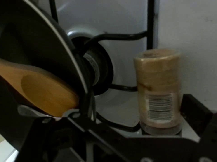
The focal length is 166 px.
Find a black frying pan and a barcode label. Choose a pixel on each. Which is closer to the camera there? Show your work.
Black frying pan: pixel (15, 42), depth ≈ 24.1 cm
Barcode label: pixel (160, 107), depth ≈ 16.5 cm
Compare the depths: 16.5 < 24.1
Closer to the camera: barcode label
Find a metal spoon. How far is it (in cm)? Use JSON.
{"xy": [28, 111], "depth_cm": 28.5}
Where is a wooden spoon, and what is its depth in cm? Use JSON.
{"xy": [48, 92], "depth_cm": 21.2}
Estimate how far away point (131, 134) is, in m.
0.24
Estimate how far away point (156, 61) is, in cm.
14.9
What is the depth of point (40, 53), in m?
0.23
